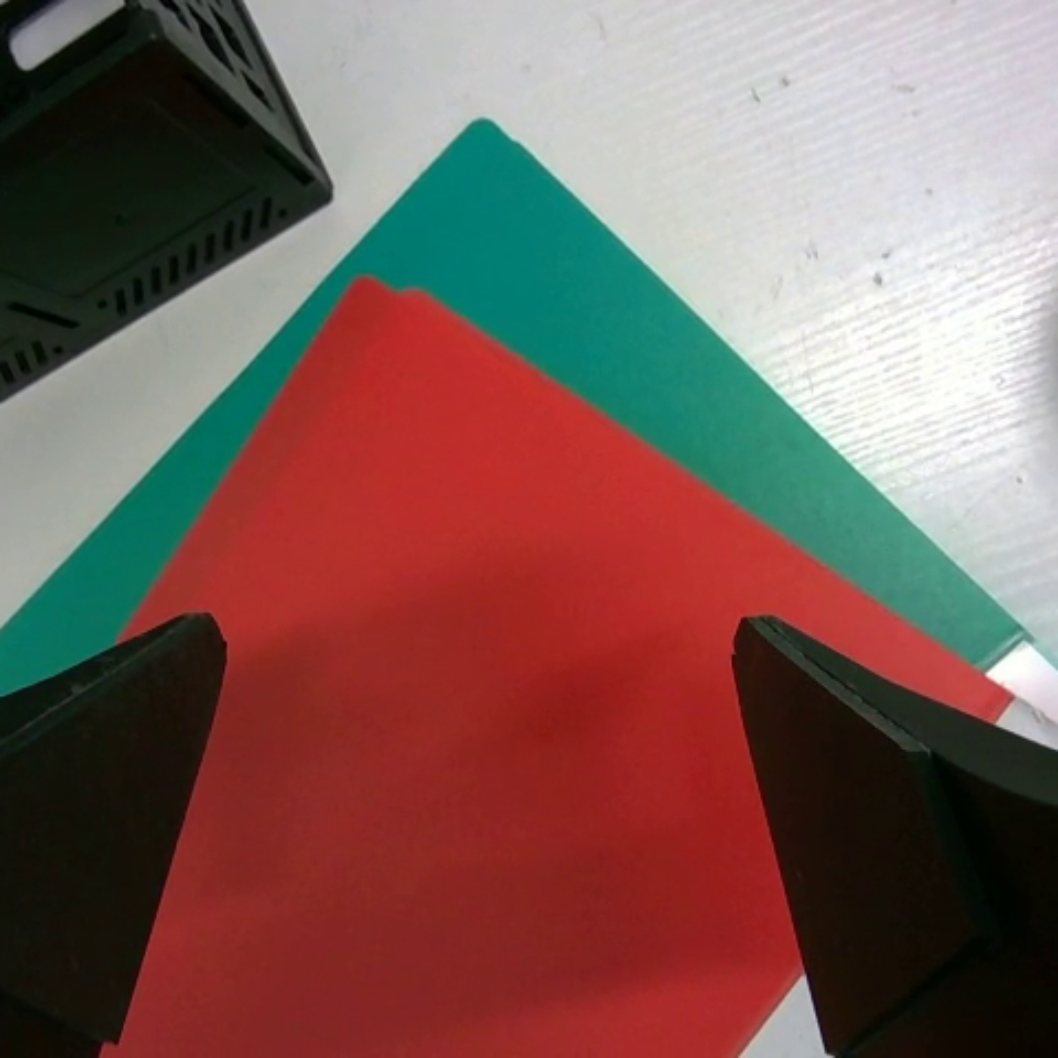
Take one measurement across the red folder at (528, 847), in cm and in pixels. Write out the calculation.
True span ≈ 20.1 cm
Edge pixels: (153, 596), (770, 1010)
Span in the image = √((770 - 153)² + (1010 - 596)²) = 743 px
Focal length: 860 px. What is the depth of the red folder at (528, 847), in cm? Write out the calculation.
Depth = focal length × true span / span in the image = 860 × 20.1 / 743 = 23.3 cm
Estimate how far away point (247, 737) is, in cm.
24.9
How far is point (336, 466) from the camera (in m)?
0.246
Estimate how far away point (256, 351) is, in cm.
25.7
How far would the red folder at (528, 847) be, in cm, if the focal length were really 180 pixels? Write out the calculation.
Depth = focal length × true span / span in the image = 180 × 20.1 / 743 = 4.9 cm
